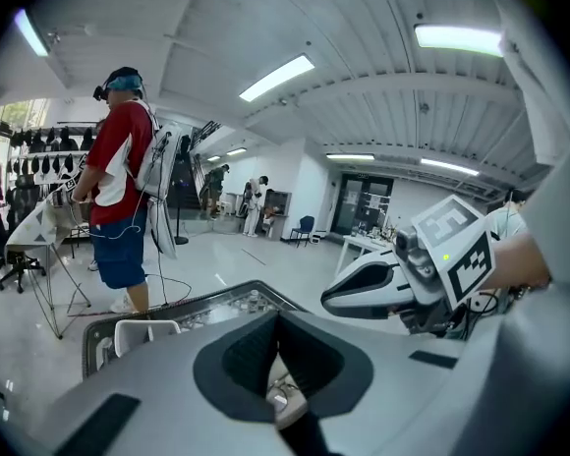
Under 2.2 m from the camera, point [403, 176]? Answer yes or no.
no

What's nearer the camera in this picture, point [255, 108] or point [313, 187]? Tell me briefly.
Point [255, 108], I think.

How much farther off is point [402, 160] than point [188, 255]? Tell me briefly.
Roughly 1.11 m farther from the camera.

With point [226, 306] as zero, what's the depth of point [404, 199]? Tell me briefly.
Point [404, 199] is 3.45 m farther back.

